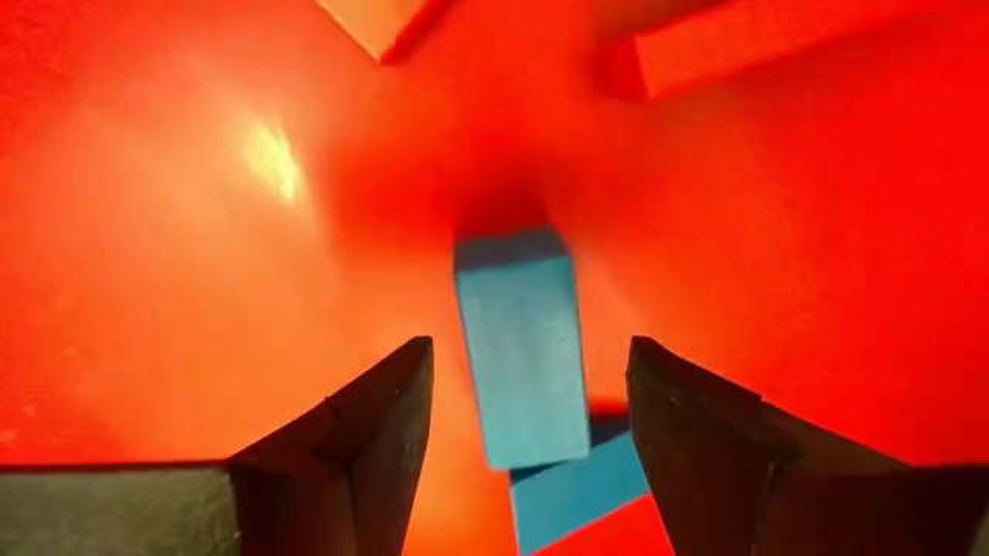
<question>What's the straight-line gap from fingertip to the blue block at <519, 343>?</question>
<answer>2 cm in a straight line.</answer>
